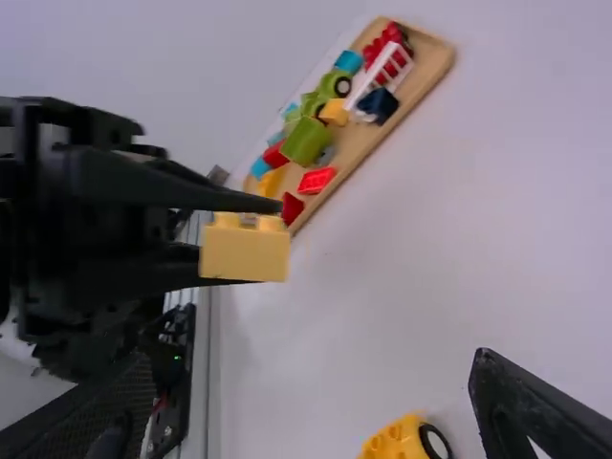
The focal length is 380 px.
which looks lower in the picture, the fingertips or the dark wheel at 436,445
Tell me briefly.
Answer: The dark wheel at 436,445 is lower in the picture.
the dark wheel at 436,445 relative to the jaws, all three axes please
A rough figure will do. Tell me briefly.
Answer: It needs 0.08 m right, 0.15 m down and 0.09 m forward.
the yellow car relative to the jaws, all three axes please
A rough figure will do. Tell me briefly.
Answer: It needs 0.06 m right, 0.14 m down and 0.08 m forward.
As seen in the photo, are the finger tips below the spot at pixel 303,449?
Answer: No.
